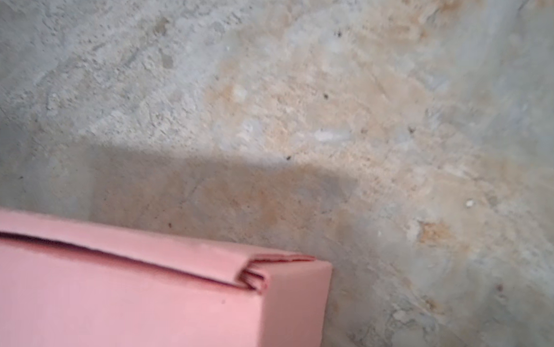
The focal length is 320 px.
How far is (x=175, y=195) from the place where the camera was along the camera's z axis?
0.417 feet

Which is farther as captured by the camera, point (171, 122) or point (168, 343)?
point (171, 122)

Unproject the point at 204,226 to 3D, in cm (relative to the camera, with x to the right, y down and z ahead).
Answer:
(-2.5, 1.9, 11.9)

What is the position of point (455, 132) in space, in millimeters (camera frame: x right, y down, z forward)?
(51, -11, 87)

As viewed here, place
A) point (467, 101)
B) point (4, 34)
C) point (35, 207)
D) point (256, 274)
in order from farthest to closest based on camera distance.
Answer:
point (4, 34) → point (35, 207) → point (467, 101) → point (256, 274)

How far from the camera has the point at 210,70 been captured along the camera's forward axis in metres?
0.129

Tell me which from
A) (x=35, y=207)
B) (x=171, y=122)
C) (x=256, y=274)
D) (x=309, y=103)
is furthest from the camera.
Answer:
(x=35, y=207)

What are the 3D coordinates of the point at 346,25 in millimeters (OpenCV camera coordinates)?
(23, -43, 108)

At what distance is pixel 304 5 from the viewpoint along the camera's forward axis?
116 millimetres

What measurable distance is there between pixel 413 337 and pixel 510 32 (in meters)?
0.083

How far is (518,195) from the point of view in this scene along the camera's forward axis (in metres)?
0.077

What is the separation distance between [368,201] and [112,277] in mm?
70

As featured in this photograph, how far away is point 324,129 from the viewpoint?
10.5cm

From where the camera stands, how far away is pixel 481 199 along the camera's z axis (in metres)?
0.081

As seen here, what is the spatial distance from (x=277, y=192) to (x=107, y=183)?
3.00 inches

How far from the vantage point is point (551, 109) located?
0.256 ft

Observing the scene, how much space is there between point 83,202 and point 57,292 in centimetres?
6.6

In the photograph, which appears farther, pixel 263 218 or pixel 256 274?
pixel 263 218

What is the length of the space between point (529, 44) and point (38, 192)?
19.3 centimetres

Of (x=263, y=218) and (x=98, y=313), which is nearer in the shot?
(x=98, y=313)

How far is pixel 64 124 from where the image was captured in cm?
15.9

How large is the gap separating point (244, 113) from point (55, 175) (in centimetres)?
9.5

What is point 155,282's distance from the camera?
75 mm
